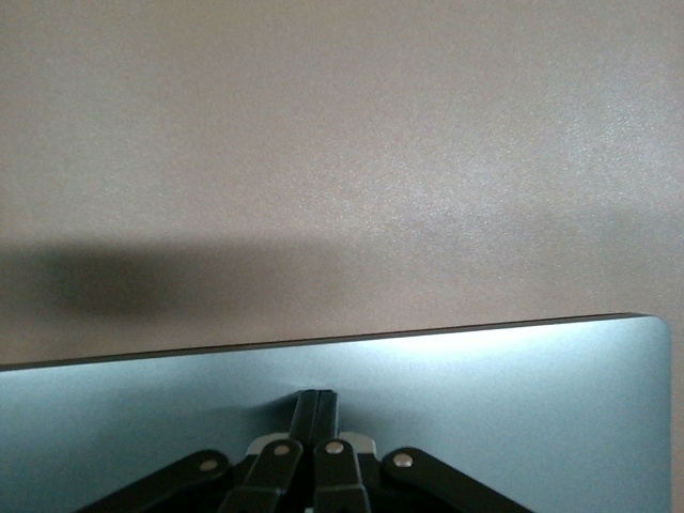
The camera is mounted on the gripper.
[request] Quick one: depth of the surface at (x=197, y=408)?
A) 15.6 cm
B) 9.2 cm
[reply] A
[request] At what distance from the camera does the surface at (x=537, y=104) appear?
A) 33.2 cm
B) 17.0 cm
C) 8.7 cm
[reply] B
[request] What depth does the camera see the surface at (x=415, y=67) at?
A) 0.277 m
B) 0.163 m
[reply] B
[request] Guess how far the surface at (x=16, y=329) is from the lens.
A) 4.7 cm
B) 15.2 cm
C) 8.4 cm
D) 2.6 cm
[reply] B
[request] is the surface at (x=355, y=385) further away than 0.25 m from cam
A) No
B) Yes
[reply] A
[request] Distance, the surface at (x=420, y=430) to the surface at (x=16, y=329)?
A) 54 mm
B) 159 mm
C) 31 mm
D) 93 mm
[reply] B
